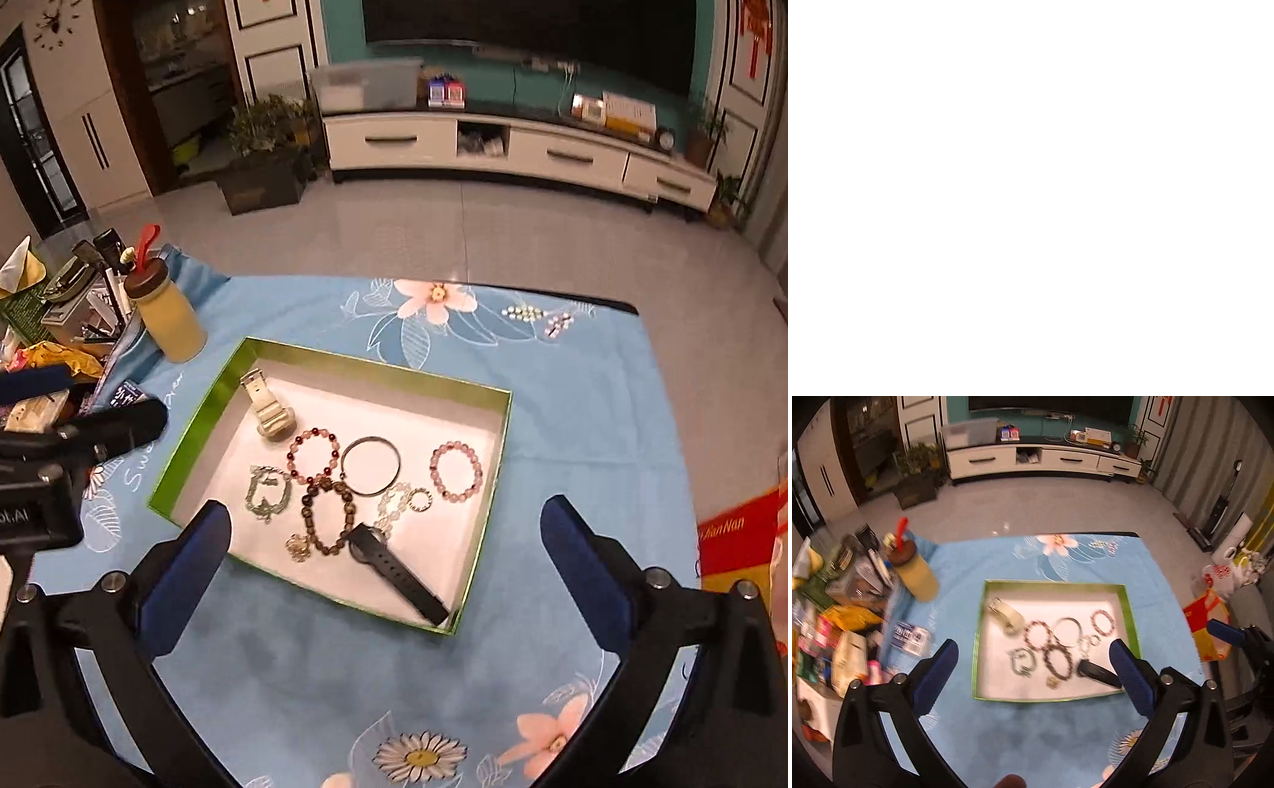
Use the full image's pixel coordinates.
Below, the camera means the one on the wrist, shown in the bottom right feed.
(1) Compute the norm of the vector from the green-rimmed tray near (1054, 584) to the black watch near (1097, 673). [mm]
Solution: approx. 184mm
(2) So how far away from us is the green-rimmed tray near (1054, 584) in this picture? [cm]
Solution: approx. 33.6cm
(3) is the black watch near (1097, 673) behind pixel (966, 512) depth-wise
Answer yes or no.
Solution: no
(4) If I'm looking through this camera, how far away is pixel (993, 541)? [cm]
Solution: approx. 47.6cm
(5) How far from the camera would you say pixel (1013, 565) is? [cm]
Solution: approx. 44.5cm
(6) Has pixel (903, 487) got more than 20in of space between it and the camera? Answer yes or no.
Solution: yes
